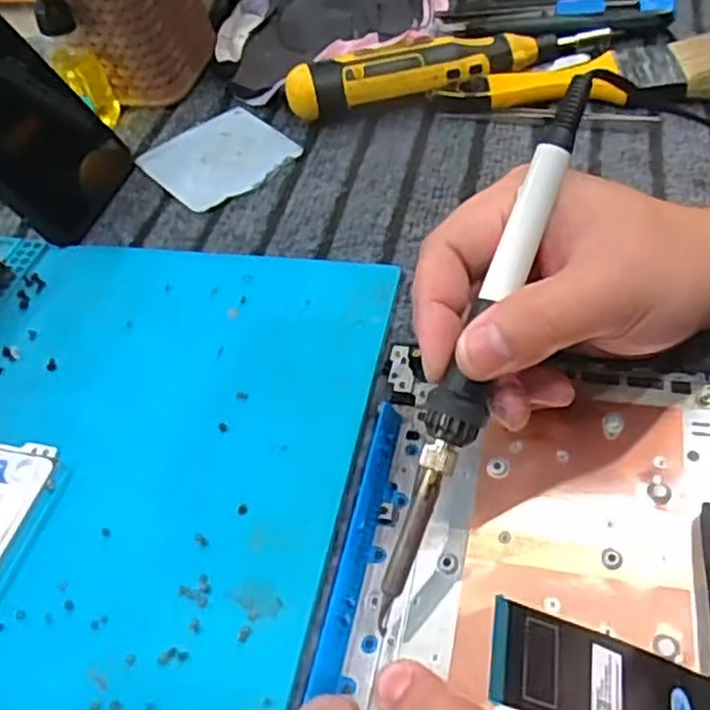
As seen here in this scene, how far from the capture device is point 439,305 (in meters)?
0.26

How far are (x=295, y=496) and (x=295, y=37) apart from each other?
0.35m

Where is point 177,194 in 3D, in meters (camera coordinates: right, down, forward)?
(-0.103, -0.097, 0.444)

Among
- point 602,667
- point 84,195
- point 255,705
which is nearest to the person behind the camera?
point 602,667

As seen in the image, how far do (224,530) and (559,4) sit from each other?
398 mm

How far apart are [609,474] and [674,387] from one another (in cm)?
5.1

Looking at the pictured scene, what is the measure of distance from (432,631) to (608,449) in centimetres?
9.7

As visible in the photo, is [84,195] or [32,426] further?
[84,195]

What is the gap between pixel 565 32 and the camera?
46.7 centimetres

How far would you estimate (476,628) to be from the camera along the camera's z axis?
264mm

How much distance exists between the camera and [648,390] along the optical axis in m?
0.30

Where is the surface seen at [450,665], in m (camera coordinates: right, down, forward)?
(0.033, 0.102, 0.260)

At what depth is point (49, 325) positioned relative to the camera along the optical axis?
1.271 ft

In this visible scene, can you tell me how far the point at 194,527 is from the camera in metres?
0.31

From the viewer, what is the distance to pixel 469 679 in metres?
0.26

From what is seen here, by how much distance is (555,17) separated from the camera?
47.0cm

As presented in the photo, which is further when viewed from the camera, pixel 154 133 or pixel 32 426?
pixel 154 133

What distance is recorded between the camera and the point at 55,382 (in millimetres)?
364

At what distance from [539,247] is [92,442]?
0.680 feet

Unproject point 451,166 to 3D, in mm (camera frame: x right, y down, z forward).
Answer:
(57, -112, 421)

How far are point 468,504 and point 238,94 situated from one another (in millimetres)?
334

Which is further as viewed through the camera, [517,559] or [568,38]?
[568,38]

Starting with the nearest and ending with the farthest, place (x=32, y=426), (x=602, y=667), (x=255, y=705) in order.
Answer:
1. (x=602, y=667)
2. (x=255, y=705)
3. (x=32, y=426)
